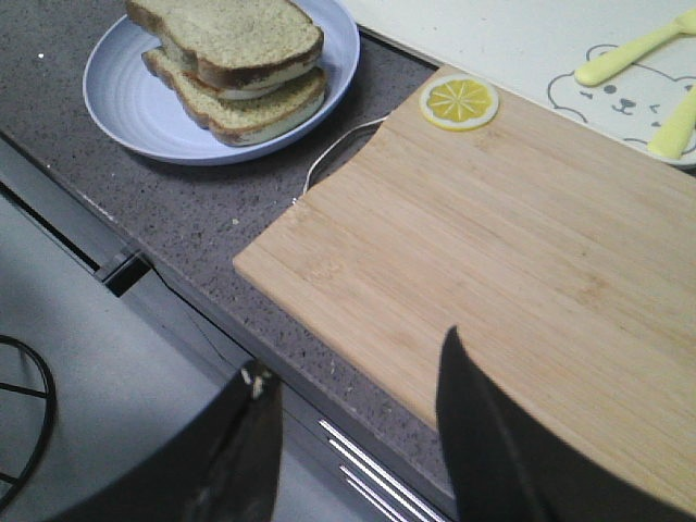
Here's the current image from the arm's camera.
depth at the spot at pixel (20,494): 110 centimetres
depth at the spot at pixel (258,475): 9 centimetres
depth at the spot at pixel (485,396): 9 centimetres
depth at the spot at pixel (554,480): 7 centimetres
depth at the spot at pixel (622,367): 29 centimetres
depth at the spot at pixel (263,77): 38 centimetres
